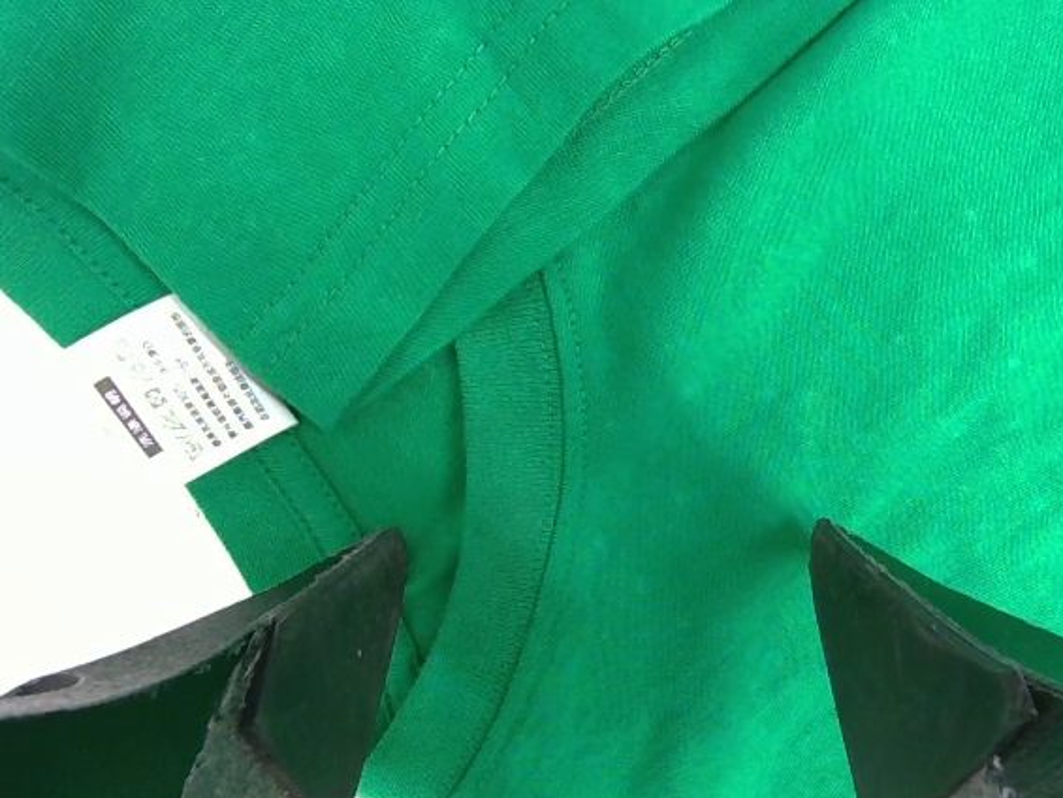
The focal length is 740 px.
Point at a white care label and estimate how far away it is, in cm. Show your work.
Position in the image: (174, 394)
Edges: (138, 308), (221, 462)
Apparent size = √((221 − 138)² + (462 − 308)²) = 175 px
Physical size ≈ 3.1 cm
Distance from the camera = focal length × physical size / apparent size = 740 × 3.1 / 175 = 13.1 cm
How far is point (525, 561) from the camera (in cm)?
14.2
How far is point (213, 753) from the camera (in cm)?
7.8
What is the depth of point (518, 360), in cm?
13.3
